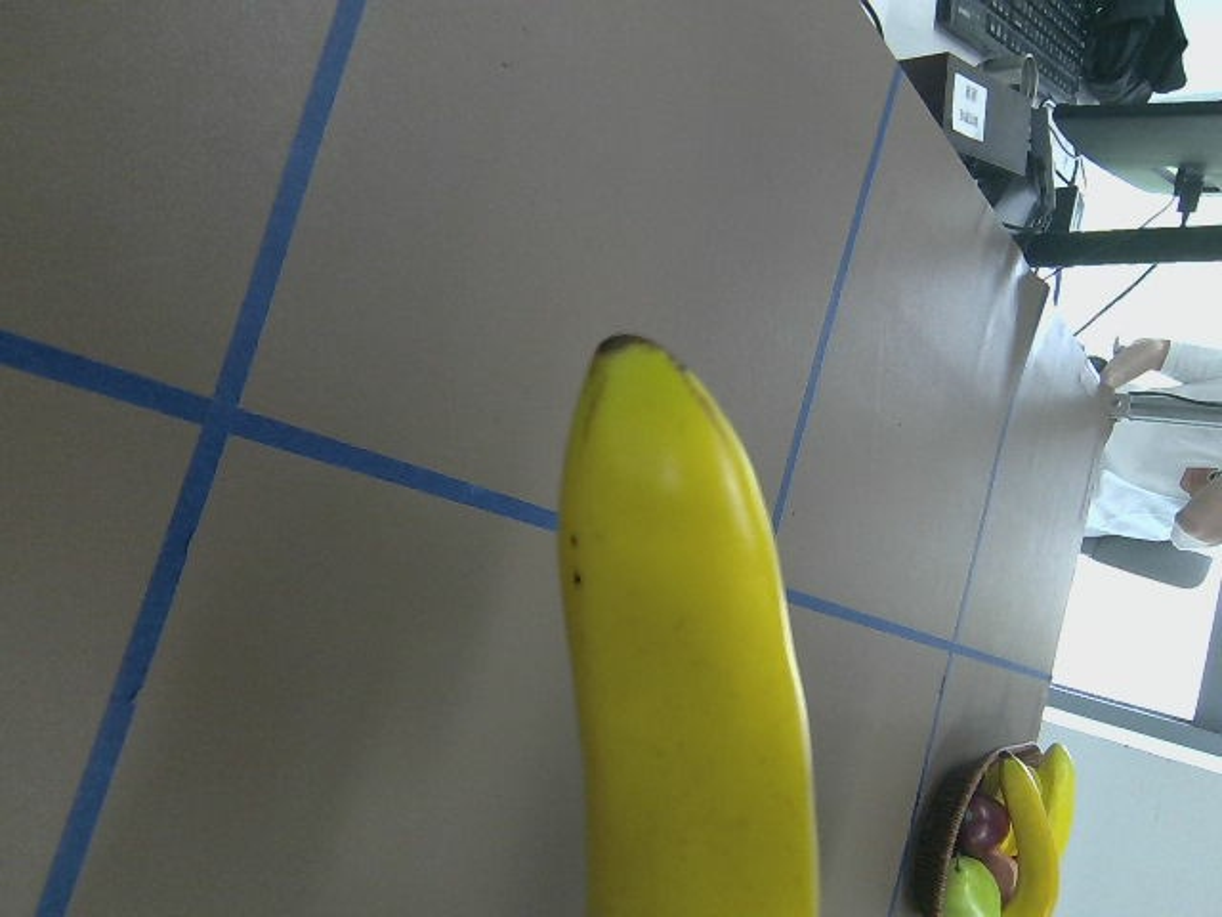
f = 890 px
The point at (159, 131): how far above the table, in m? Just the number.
0.000

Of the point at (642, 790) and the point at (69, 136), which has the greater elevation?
point at (642, 790)

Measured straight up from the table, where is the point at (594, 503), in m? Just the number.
0.228

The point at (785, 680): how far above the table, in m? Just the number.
0.252

